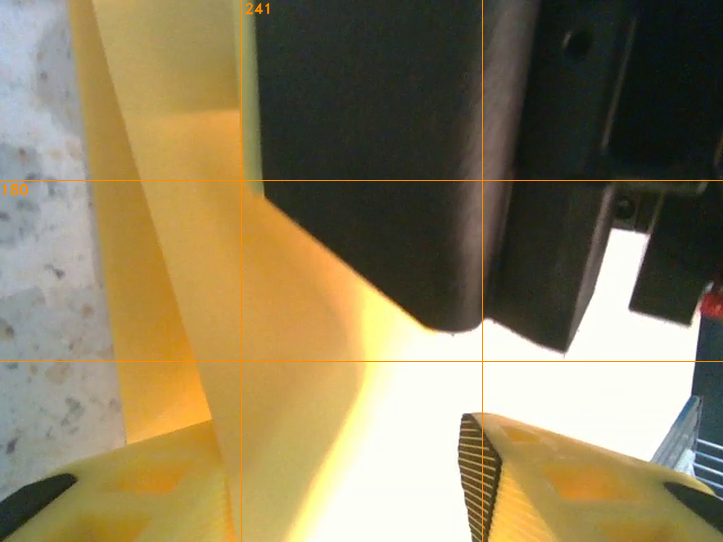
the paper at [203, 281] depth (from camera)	0.094 meters
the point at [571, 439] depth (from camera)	0.074 meters
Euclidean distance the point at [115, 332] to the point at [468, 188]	0.077 meters
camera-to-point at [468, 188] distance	0.045 meters
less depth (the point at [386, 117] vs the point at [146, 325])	the point at [386, 117]
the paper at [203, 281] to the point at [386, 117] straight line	0.061 meters
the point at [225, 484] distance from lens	0.064 meters
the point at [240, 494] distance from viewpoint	0.072 meters
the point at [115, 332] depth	0.088 meters
